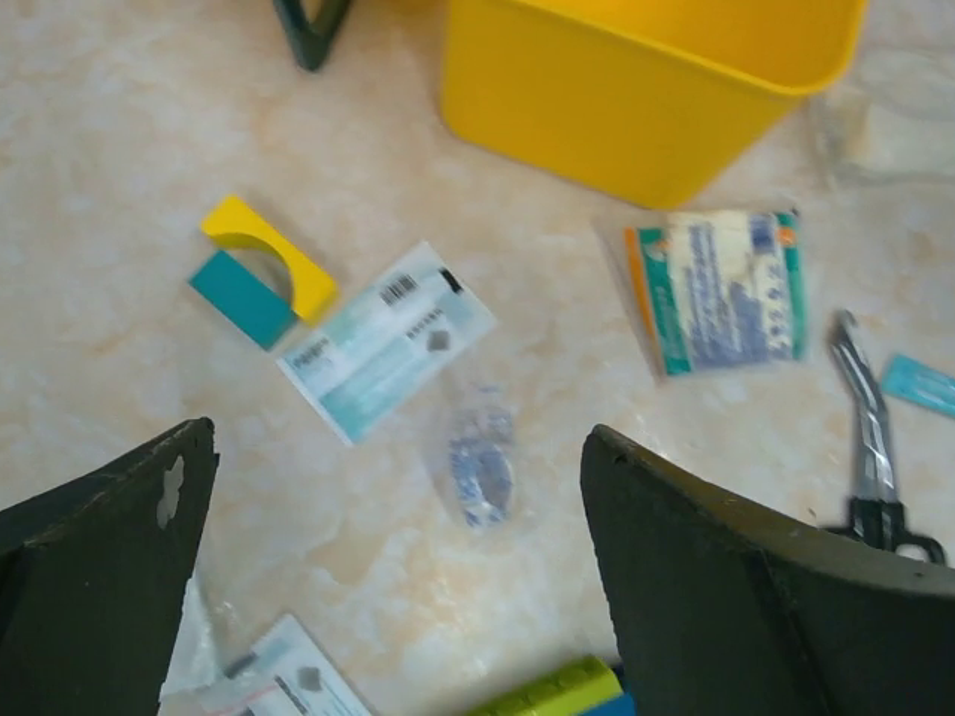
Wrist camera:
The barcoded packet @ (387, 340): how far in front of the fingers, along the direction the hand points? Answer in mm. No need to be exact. 145
